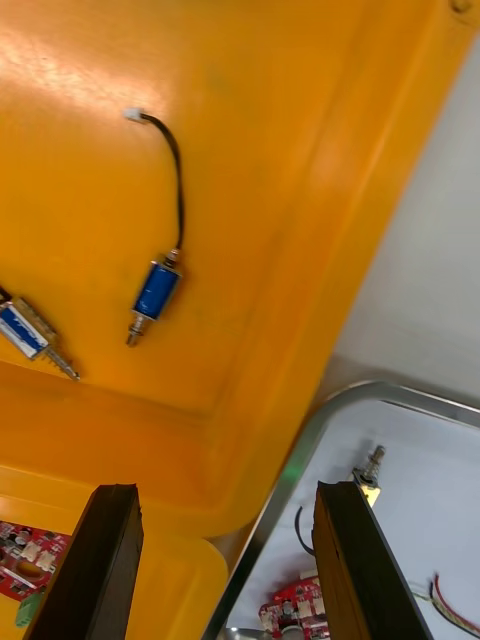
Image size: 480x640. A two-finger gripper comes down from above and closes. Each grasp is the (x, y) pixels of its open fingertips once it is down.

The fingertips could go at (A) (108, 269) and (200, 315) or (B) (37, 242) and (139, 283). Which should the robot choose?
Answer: A

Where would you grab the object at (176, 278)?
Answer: [[119, 281], [184, 314]]

